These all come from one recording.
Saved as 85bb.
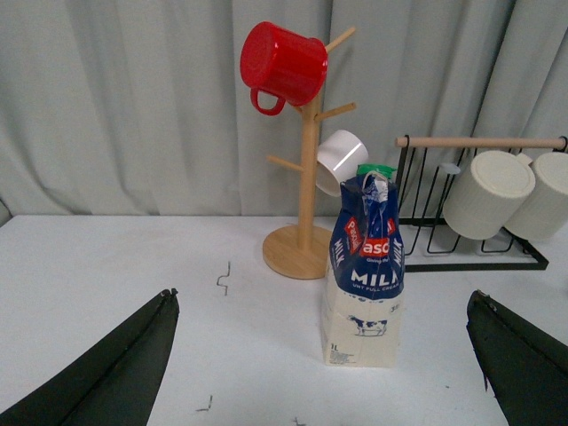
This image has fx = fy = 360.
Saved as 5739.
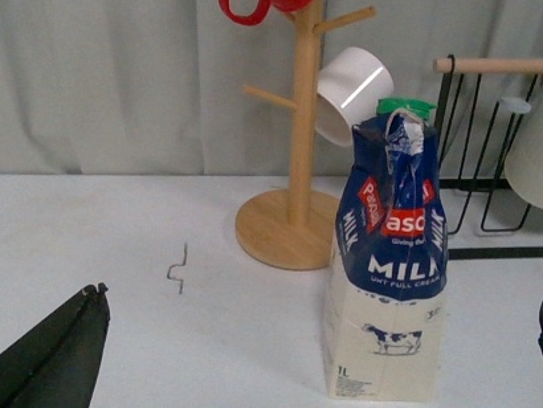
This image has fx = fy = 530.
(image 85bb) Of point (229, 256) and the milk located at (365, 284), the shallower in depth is the milk located at (365, 284).
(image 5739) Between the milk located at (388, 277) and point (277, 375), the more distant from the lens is point (277, 375).
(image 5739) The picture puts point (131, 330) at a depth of 429 millimetres.
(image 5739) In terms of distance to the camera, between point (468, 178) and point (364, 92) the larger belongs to point (468, 178).
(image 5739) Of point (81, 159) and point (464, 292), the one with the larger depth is point (81, 159).
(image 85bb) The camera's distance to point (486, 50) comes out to 475 millimetres.
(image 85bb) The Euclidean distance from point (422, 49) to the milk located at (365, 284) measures 350 millimetres.
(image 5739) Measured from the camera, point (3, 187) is 596 millimetres away.
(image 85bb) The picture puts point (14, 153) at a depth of 534 millimetres.
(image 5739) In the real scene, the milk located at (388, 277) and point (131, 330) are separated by 229 millimetres, point to point.
